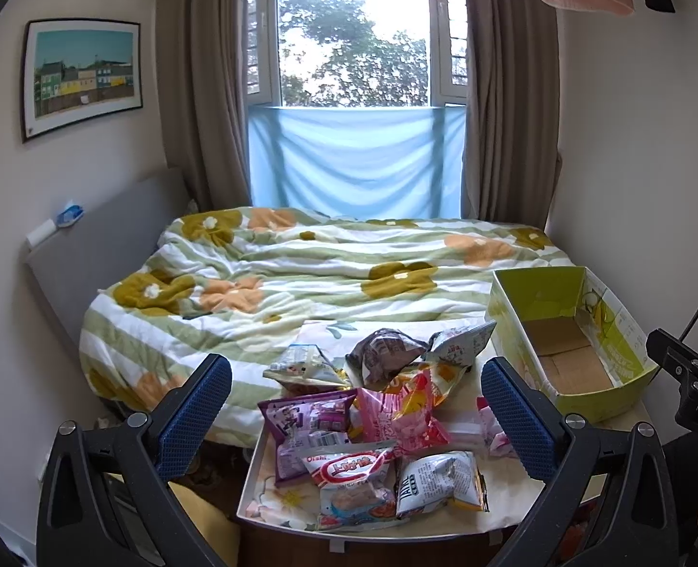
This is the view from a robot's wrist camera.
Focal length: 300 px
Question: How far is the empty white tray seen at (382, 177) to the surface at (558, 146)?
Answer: No empty white tray in view, so I can't say.

Question: Point to any snack packets.
Answer: (372, 431)

